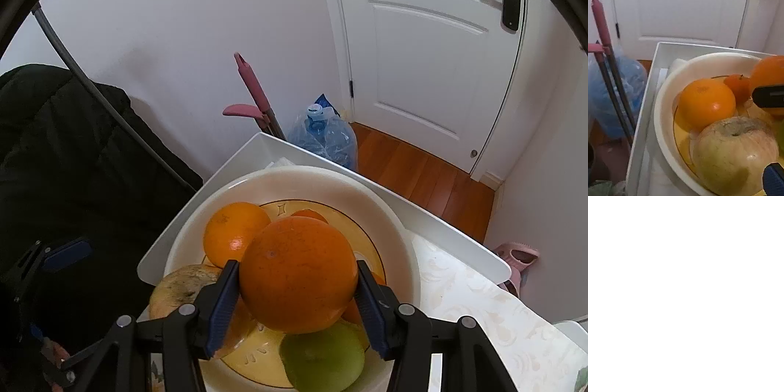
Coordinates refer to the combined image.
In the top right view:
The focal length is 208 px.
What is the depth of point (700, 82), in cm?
20.7
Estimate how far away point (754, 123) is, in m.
0.16
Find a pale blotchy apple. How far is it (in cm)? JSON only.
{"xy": [735, 157], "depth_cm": 13.5}
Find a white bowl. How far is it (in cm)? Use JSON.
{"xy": [664, 103], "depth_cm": 21.1}
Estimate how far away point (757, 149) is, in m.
0.14
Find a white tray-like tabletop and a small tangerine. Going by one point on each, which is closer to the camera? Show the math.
White tray-like tabletop: pixel (641, 134), depth ≈ 18.6 cm
Small tangerine: pixel (737, 86), depth ≈ 22.8 cm
Compare the depths: 18.6 < 22.8
Closer: white tray-like tabletop
